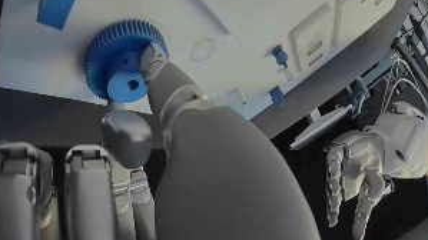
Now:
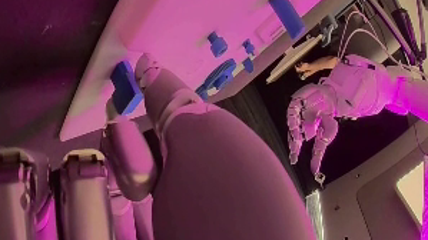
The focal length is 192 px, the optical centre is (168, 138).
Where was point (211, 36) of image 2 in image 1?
out of view
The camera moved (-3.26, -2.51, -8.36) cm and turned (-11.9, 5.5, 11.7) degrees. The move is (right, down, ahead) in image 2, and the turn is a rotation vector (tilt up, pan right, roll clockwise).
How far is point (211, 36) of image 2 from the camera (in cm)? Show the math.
Match in image 1: out of view, so can't triangulate
Depth by eye: about 13.8 cm
